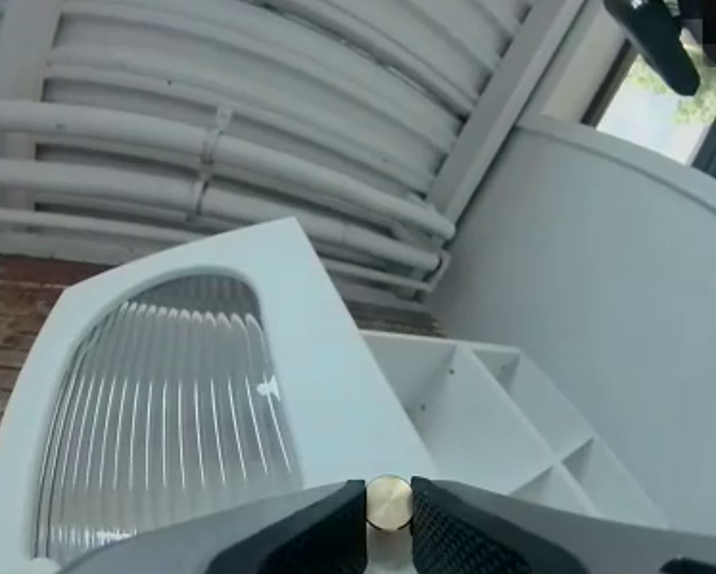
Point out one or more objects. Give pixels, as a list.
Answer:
- small brass knob (388,503)

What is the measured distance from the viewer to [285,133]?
1.151 meters

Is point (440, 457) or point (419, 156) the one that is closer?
point (440, 457)

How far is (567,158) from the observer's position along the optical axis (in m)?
1.002

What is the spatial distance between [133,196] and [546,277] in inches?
55.12

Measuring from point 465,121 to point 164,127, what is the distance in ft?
4.346

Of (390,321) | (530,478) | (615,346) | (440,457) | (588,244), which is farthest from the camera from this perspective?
(390,321)

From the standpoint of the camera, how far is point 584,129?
0.943 meters

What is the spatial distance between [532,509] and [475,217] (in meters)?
1.452

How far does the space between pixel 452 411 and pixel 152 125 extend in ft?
3.402

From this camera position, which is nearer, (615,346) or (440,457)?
(440,457)

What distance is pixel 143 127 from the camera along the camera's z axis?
64.9 centimetres

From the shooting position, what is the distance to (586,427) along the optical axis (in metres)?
0.540

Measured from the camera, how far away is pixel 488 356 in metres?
0.672

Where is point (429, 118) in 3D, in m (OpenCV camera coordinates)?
(0.325, -0.818, 1.310)

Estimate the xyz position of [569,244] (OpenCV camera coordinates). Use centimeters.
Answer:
(78.7, -18.6, 95.3)

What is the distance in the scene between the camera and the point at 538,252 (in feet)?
3.458

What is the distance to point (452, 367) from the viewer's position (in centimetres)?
61.4
